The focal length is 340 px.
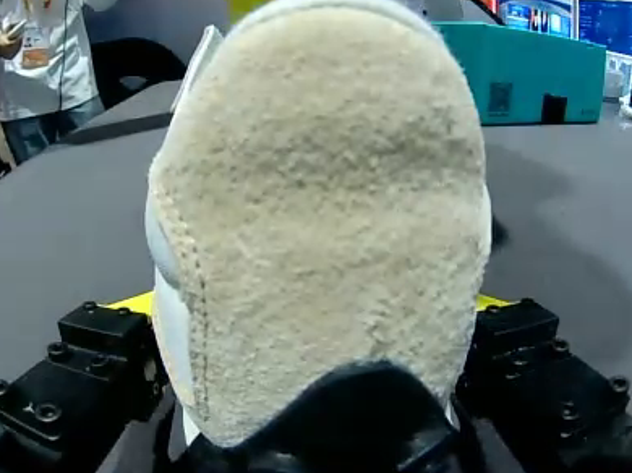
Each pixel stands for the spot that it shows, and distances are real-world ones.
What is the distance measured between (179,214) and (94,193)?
26.9 centimetres

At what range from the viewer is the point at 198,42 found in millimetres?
2139

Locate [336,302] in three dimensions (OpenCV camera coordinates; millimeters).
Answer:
(3, 11, 56)

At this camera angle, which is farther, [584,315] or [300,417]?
[584,315]

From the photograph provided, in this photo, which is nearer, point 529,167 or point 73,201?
point 73,201

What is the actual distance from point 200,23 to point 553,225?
261.2 cm

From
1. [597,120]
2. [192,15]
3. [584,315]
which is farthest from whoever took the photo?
[192,15]

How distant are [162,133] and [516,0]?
668.5cm

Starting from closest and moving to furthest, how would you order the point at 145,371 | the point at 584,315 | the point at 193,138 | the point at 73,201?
the point at 193,138
the point at 145,371
the point at 584,315
the point at 73,201

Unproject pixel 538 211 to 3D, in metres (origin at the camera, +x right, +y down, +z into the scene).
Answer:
(0.169, -0.011, 0.222)

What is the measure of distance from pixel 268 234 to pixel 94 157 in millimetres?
385

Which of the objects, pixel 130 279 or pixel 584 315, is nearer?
pixel 584 315

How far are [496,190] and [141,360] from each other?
0.269 meters

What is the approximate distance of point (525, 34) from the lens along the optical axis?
34.3 cm

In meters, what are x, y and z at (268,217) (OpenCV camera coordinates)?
(-0.008, -0.003, 0.054)

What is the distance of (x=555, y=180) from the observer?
0.264 meters

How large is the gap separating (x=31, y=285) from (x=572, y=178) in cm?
44.2

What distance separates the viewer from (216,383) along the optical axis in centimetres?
6.0

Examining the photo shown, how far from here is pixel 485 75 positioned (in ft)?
1.224

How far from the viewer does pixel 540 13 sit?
4.275m

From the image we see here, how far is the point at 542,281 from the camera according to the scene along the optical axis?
0.527 feet

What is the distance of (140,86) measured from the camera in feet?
7.353

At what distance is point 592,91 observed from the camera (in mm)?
403
